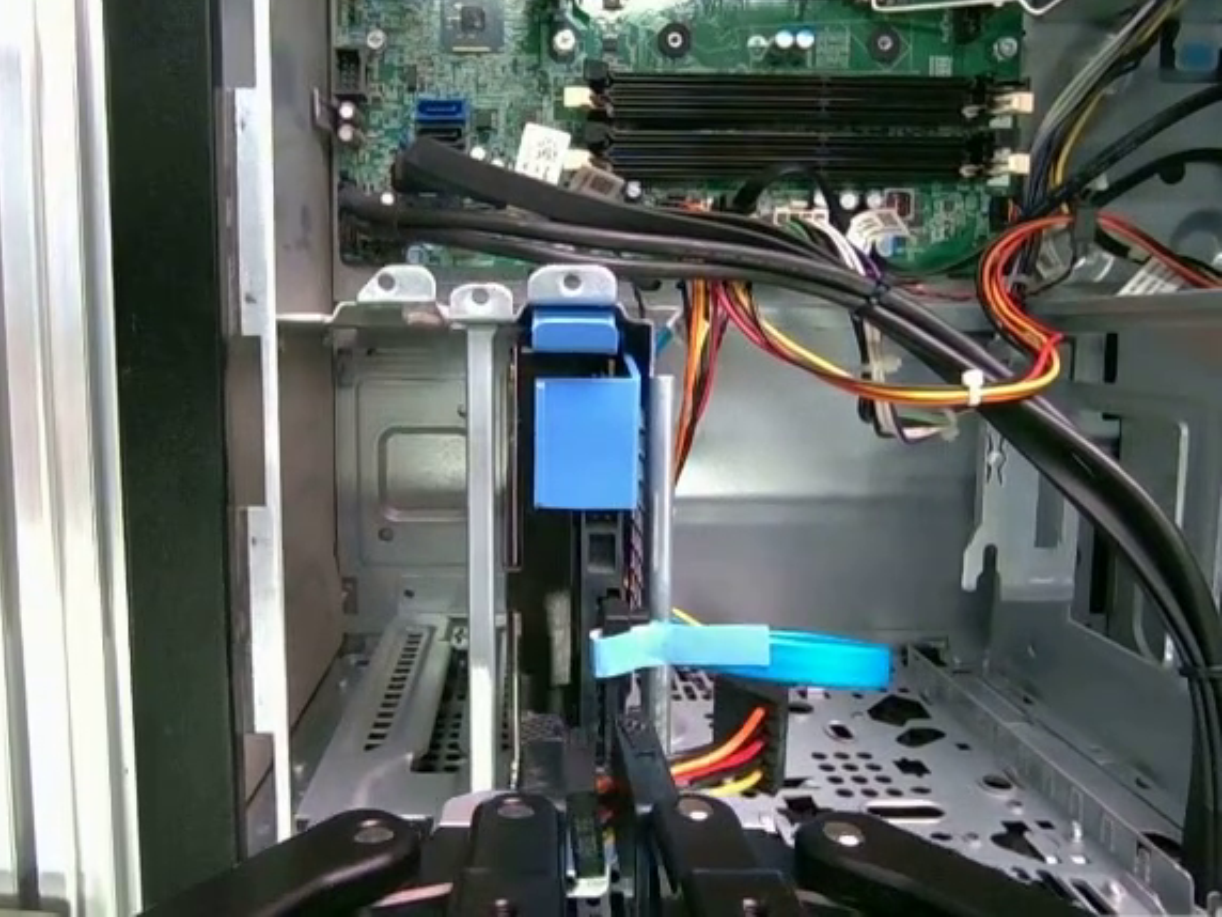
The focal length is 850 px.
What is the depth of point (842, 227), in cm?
29.4
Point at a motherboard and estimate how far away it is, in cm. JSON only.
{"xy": [688, 41], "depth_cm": 29.7}
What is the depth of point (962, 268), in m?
0.300
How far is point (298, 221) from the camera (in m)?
0.258
